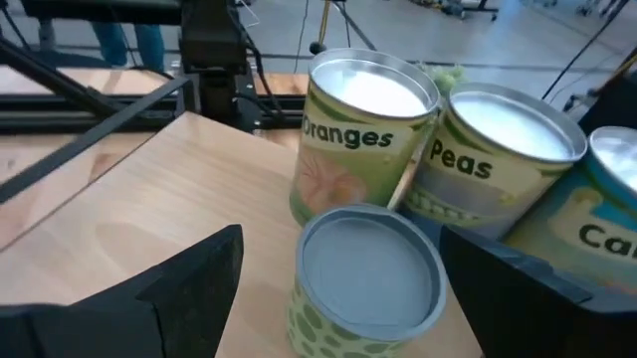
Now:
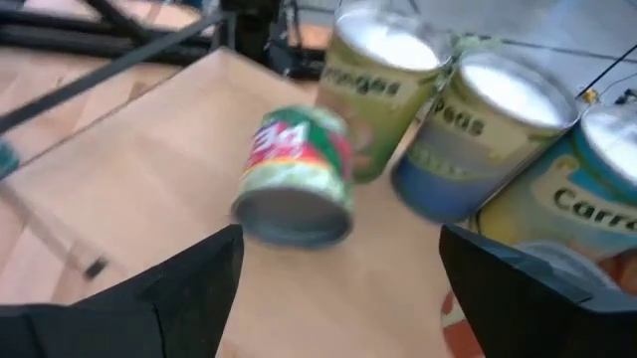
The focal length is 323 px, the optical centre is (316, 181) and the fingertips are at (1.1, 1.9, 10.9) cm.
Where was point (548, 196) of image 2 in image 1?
[573, 233]
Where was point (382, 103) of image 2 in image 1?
[376, 156]
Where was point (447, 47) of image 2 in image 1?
[433, 87]
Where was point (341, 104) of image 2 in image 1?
[330, 162]
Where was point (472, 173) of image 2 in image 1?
[483, 217]
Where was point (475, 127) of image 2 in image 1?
[481, 169]
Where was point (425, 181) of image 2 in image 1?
[431, 230]
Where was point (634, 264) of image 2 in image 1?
out of view
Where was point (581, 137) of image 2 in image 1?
[596, 167]
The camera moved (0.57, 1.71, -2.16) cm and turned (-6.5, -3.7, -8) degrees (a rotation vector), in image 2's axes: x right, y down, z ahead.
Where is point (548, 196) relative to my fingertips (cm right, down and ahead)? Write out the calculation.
Same point in image 1: (573, 233)
Lens distortion: small
With the camera's turn undone = (573, 233) rotated by (6.5, 3.7, 8) degrees = (596, 236)
Disparity in x = 596 - 548 = 48 px
Pixels from centre = 596 - 316 = 280 px
Depth = (focal length * move right - pixels from centre * move ahead) / disparity = (323 * 0.57 - 280 * (-2.16)) / 48 = (184.11 - (-604.8)) / 48 = 788.91 / 48 = 16.4 cm
Right of the camera ≈ 12.0 cm
Down from the camera ≈ 0.8 cm
Offset = (right, down, depth) - fingertips = (12.0, 0.8, 16.4) - (1.1, 1.9, 10.9) = (10.9, -1.1, 5.5) cm
Would the fingertips close on that exact spot? no
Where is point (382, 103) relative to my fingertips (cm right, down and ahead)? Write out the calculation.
Same point in image 1: (376, 156)
Lens distortion: small
With the camera's turn undone = (376, 156) rotated by (6.5, 3.7, 8) degrees = (404, 129)
Disparity in y = 129 - 103 = 26 px
Pixels from centre = 129 - 181 = -52 px
Depth = (focal length * move down - pixels from centre * move ahead) / disparity = (323 * 1.71 - (-52) * (-2.16)) / 26 = (552.33 - 112.32) / 26 = 440.01 / 26 = 16.9 cm
Right of the camera = (x - centre x) * depth / focal length = (382 - 316) * 16.9 / 323 = 3.5 cm
Down from the camera = (y - centre y) * depth / focal length = (103 - 181) * 16.9 / 323 = -4.1 cm
Offset = (right, down, depth) - fingertips = (3.5, -4.1, 16.9) - (1.1, 1.9, 10.9) = (2.4, -6.0, 6.0) cm
Would the fingertips close on that exact spot? no
